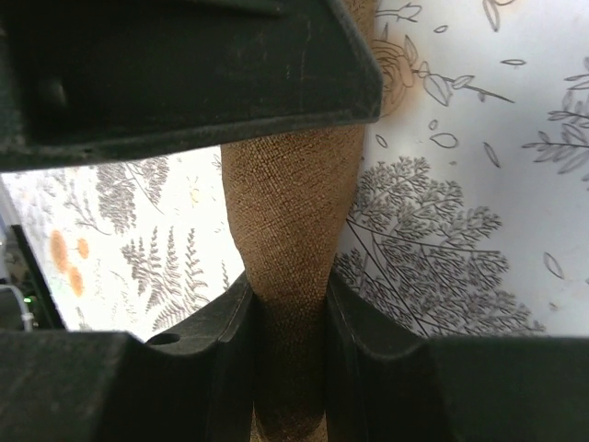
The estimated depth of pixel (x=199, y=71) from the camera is 6.5 cm.
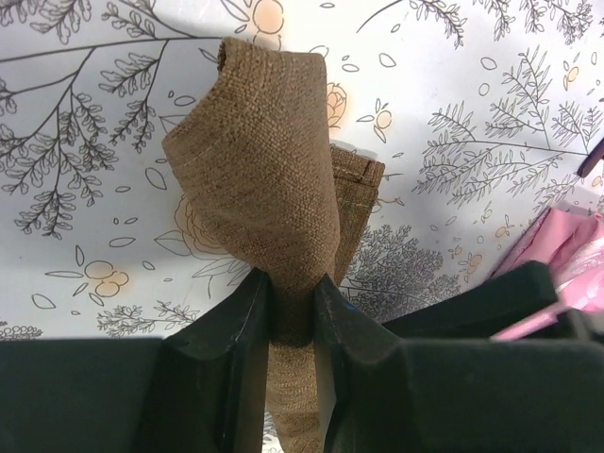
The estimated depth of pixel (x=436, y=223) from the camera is 20.7 cm.
